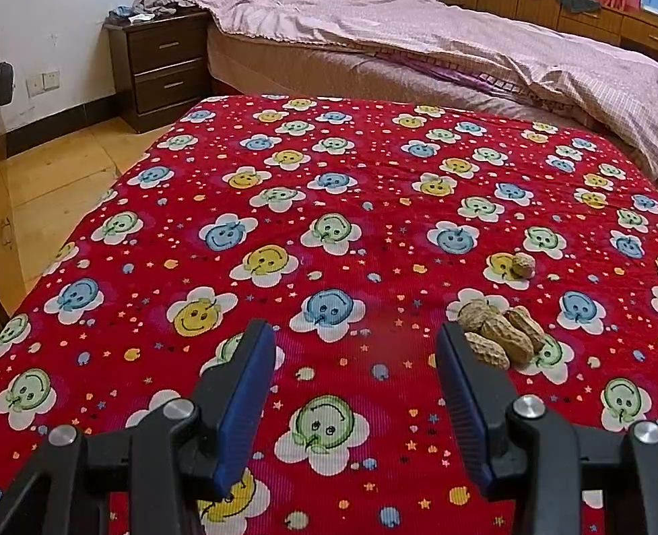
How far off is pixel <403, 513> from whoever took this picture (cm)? 14.2 centimetres
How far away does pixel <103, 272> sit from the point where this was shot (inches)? 9.4 inches
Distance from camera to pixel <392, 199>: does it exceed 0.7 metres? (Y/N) N
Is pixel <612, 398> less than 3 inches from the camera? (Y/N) N
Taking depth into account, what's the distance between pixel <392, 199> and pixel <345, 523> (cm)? 23.4 centimetres
